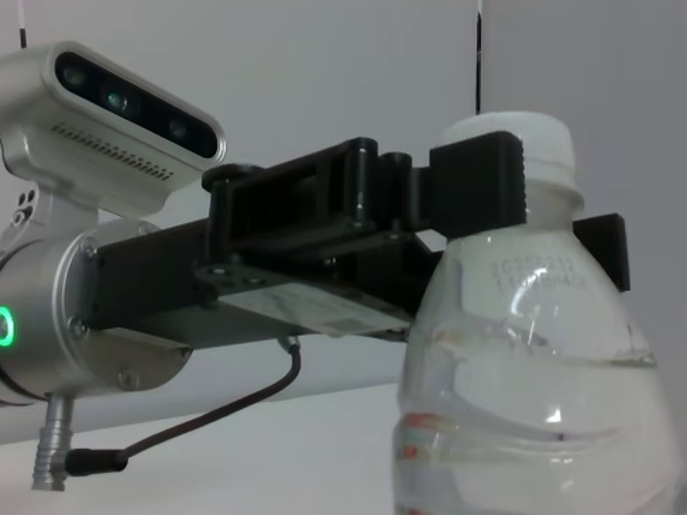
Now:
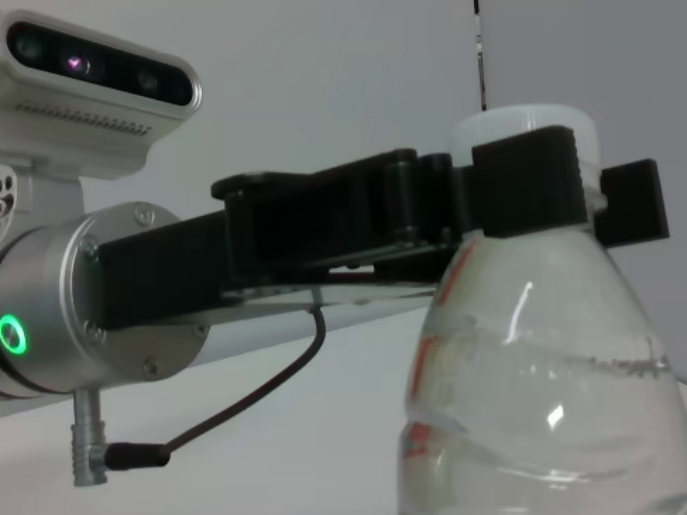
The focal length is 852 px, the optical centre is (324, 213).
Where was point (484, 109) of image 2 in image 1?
hidden
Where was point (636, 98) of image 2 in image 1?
[617, 199]
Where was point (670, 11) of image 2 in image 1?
[655, 121]
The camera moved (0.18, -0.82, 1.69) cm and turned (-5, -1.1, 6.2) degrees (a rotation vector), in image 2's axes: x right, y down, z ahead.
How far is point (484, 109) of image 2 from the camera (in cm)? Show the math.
Match in image 1: hidden, so can't triangulate
Depth by eye: about 81.0 cm
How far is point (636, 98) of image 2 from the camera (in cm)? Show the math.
Match in image 1: (617, 199)
Lens distortion: small
With the camera's turn undone = (617, 199) rotated by (5, 1.1, -6.2) degrees = (630, 91)
Shift in y = 91 - 98 = -7 px, too small to triangulate
Depth by eye: about 62.5 cm
